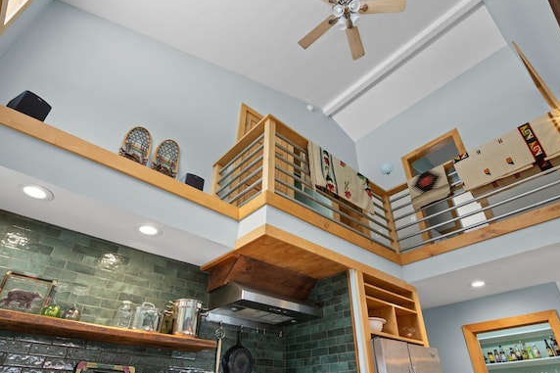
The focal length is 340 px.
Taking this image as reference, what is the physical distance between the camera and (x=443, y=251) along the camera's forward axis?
3.53 m

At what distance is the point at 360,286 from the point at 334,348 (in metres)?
0.61

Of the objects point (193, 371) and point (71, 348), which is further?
point (193, 371)

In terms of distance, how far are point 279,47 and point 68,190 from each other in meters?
3.51

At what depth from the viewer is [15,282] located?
2368mm

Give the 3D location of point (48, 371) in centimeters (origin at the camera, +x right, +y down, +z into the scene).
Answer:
(-155, 124, 230)

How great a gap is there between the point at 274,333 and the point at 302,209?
1.53 meters

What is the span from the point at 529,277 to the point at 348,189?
217 cm

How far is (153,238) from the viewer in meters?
2.75

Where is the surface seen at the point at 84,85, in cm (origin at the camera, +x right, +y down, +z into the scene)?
(-183, -95, 324)

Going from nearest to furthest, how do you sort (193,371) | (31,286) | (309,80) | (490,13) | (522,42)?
(31,286) → (193,371) → (522,42) → (490,13) → (309,80)

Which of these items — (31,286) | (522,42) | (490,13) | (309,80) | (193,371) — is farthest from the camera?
(309,80)

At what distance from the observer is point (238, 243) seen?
2857 millimetres

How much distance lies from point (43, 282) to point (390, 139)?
5136 mm

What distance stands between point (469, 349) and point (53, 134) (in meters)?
4.74

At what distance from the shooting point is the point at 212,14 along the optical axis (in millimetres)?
4138

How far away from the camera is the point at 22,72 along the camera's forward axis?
288cm

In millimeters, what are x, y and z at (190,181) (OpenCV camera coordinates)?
(-903, -49, 3441)

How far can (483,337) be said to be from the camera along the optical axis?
15.4 feet

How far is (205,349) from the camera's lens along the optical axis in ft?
9.36

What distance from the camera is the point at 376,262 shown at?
3511mm

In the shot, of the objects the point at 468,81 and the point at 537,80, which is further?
the point at 468,81

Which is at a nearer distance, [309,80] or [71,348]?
[71,348]
